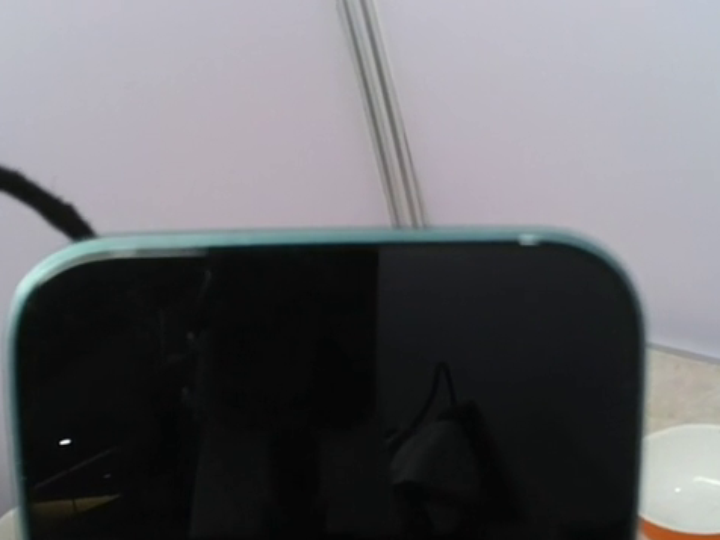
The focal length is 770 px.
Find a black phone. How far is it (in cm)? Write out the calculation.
Pixel: (327, 465)
Endpoints: (17, 477), (636, 477)
Size in the image = 636 - 17 = 619 px
Actual size ≈ 7.1 cm
Depth = focal length · actual size / size in the image = 770 · 7.1 / 619 = 8.8 cm
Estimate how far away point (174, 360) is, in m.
0.081
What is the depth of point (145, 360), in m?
0.081
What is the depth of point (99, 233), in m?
0.743
